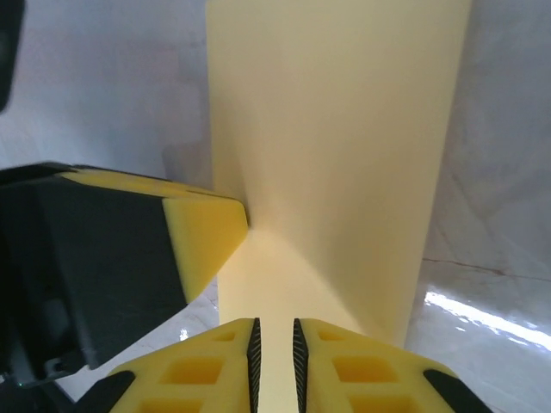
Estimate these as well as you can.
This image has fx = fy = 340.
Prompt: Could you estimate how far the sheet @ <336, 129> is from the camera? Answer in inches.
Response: ~4.2 inches.

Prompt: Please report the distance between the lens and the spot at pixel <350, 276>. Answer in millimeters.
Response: ~120 millimeters.

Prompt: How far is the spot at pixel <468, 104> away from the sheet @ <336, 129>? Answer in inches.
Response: ~1.5 inches.

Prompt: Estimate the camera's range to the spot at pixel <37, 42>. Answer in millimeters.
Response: ~195 millimeters.

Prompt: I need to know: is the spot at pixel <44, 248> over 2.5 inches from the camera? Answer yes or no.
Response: Yes.

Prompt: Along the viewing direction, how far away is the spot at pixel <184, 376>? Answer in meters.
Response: ~0.070 meters.

